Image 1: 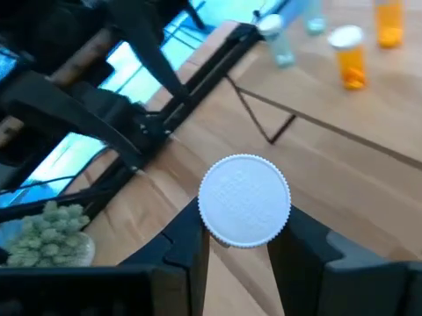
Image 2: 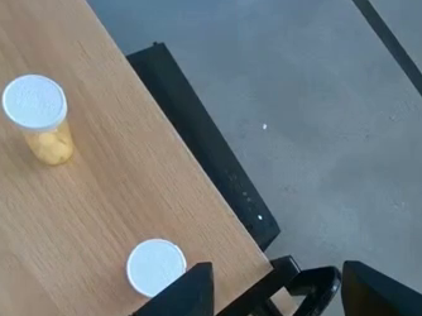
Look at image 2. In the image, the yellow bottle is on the left.
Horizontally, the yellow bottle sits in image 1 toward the right.
